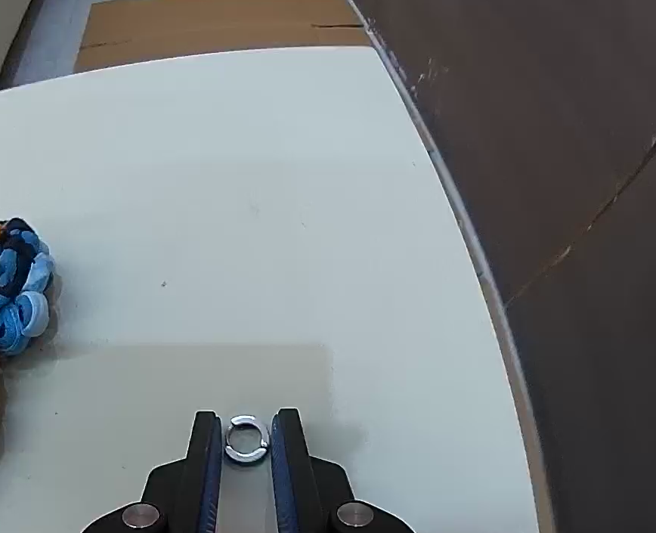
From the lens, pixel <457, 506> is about 0.12 meters away.
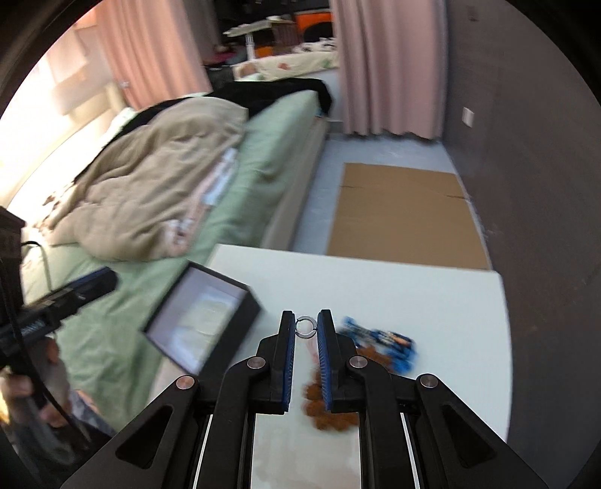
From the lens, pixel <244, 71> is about 1.21 meters away.
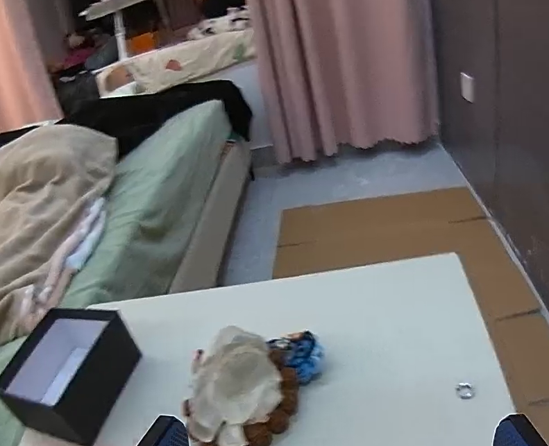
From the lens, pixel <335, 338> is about 0.36 meters away.
